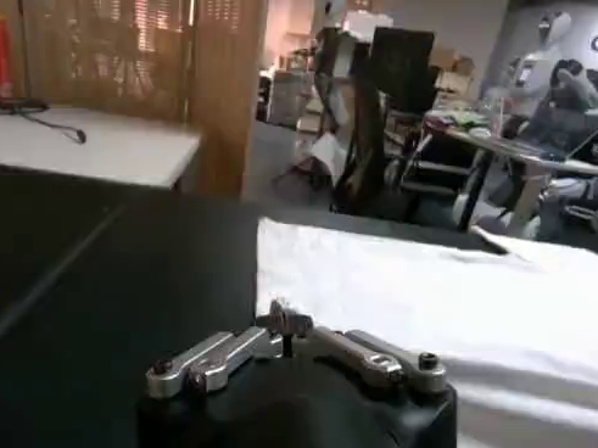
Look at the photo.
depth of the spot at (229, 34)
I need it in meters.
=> 1.06 meters
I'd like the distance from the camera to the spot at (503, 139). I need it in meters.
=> 2.02 meters
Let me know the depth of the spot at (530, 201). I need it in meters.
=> 1.86 meters
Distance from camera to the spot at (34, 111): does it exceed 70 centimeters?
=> Yes
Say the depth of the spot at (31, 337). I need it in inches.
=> 11 inches
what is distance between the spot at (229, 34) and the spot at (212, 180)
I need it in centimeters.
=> 41 centimeters
